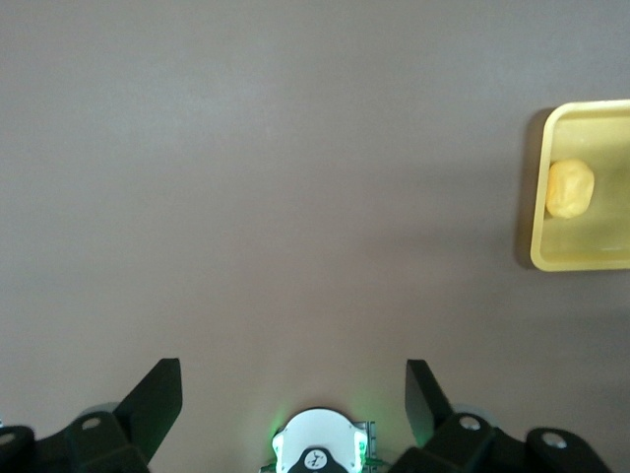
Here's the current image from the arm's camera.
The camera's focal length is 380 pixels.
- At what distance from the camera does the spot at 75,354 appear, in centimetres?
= 72.9
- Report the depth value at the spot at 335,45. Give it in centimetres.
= 56.5
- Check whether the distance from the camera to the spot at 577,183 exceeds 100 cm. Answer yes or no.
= no
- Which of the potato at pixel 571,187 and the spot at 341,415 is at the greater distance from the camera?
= spot at 341,415
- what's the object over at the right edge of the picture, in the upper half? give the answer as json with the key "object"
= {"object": "yellow tray"}
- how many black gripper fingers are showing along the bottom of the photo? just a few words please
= two gripper fingers
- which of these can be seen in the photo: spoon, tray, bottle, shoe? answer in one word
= tray
